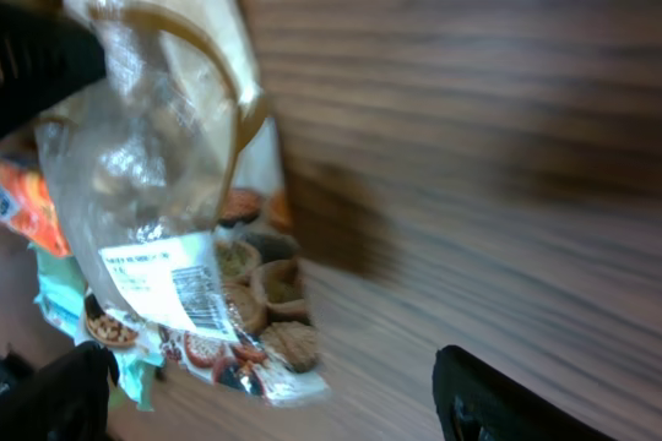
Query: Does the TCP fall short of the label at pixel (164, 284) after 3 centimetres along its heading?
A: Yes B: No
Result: A
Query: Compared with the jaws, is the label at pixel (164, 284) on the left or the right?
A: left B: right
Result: A
